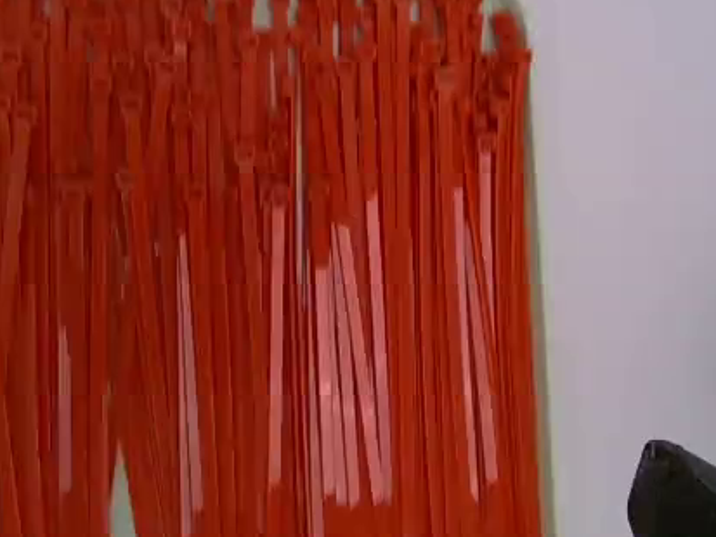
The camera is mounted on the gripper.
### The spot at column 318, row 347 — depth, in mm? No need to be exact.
The spot at column 318, row 347 sits about 298 millimeters away.

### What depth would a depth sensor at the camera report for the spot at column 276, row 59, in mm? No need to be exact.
The spot at column 276, row 59 sits about 298 millimeters away.

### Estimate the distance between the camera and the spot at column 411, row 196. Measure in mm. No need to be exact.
Roughly 312 millimeters from the viewpoint.

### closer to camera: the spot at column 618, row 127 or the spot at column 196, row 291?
the spot at column 196, row 291

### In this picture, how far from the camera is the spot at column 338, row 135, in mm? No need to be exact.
305 millimeters.

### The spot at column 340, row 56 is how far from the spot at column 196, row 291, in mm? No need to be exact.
That's roughly 126 millimeters.

